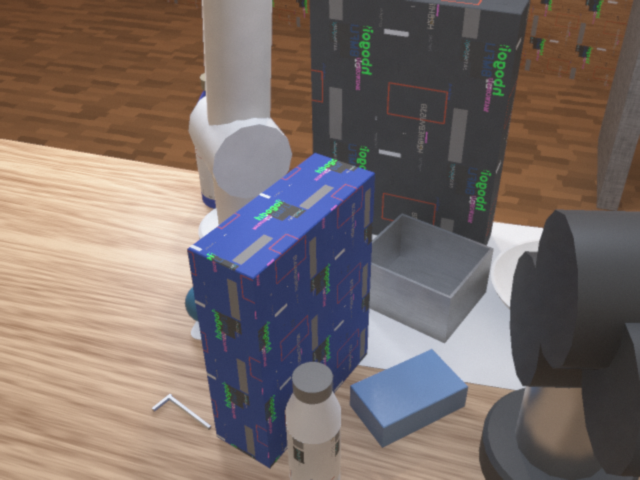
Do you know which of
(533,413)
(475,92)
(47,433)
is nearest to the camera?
(533,413)

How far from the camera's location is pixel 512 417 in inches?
23.80

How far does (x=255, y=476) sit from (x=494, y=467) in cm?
19.9

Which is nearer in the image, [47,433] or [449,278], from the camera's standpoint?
[47,433]

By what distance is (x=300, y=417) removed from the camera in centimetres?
52.8

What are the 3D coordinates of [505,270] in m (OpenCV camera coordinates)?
(0.205, 0.034, 0.781)

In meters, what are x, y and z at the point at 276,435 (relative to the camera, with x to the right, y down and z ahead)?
(-0.037, 0.164, 0.592)

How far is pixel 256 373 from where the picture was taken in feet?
1.760

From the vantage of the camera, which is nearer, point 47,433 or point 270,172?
point 47,433

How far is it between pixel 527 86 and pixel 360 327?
258.3 cm

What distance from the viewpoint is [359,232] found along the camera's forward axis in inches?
23.44

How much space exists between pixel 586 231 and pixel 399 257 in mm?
438

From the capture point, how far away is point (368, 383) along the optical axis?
25.30 inches

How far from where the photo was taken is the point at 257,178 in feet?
2.444

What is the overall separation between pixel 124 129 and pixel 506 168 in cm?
144.6

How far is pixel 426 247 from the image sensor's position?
80.0cm

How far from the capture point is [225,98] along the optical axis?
0.703m
